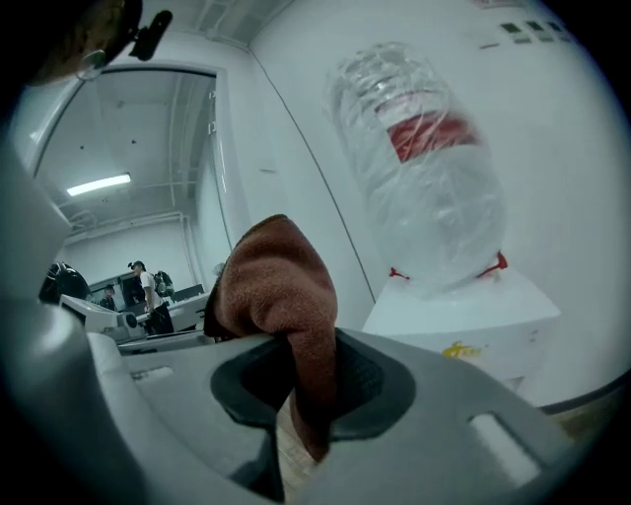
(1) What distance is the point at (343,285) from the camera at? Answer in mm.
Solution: 579mm
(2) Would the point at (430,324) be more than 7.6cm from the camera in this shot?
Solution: Yes
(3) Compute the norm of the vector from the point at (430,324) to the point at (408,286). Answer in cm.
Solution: 10.3cm
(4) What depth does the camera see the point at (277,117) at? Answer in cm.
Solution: 58.2cm
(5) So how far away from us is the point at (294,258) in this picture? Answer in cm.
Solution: 9.7cm
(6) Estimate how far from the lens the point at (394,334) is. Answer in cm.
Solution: 17.1cm
